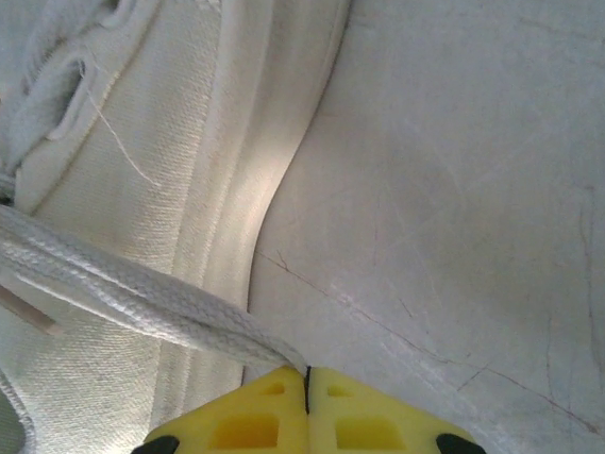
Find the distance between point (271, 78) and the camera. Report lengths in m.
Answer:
It's roughly 0.110 m from the lens.
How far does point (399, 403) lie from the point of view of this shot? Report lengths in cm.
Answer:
Around 7.3 cm.
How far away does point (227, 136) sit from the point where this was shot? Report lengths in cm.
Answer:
Depth: 11.0 cm.
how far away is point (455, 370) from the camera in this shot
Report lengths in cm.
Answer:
Roughly 11.8 cm from the viewpoint.
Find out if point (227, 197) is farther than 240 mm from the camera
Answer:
no
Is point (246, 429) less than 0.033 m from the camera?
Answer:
no
